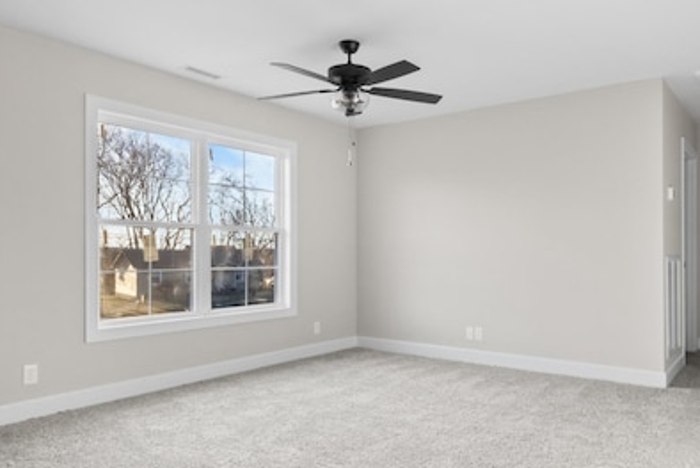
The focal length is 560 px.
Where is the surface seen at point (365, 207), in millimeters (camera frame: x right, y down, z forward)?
(193, -295, 6392)

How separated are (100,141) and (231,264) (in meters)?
1.50

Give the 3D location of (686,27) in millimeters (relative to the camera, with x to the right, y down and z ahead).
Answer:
(2137, -1304, 3419)

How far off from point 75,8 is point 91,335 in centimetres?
215

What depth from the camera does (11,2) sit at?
3.46 metres

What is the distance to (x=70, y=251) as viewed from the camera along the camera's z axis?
4072mm

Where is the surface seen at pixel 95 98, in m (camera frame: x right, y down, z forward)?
(-1.80, -0.95, 4.23)

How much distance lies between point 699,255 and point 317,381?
4514 millimetres

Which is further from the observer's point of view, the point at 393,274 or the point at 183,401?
the point at 393,274

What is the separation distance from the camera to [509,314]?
518 centimetres

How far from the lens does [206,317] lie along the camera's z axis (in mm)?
4880

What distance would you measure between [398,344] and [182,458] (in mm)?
3316

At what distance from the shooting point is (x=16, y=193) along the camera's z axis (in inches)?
151

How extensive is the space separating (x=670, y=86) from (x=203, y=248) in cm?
420

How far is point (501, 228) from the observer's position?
5283mm

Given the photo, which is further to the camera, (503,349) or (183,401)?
(503,349)

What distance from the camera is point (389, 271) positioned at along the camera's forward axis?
6.13m

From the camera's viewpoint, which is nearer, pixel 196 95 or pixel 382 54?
pixel 382 54

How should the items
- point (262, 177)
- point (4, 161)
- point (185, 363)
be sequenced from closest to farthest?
point (4, 161) < point (185, 363) < point (262, 177)

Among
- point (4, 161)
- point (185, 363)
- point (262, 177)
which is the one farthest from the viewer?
point (262, 177)

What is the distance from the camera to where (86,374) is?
13.5ft

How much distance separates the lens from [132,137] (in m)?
4.63

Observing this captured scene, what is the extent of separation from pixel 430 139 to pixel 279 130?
155 centimetres
